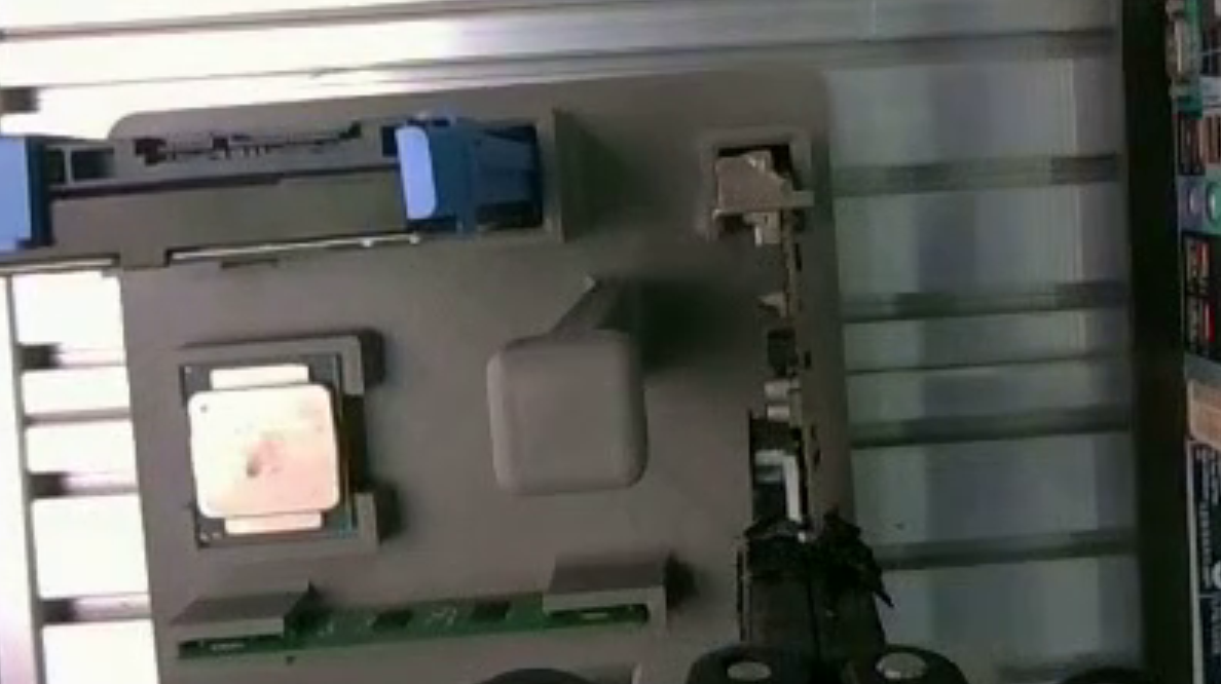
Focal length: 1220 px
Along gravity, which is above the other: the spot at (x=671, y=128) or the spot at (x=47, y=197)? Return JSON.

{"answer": "spot at (x=47, y=197)"}

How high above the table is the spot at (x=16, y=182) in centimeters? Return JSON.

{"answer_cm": 16.1}

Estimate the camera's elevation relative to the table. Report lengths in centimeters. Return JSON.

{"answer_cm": 37.7}

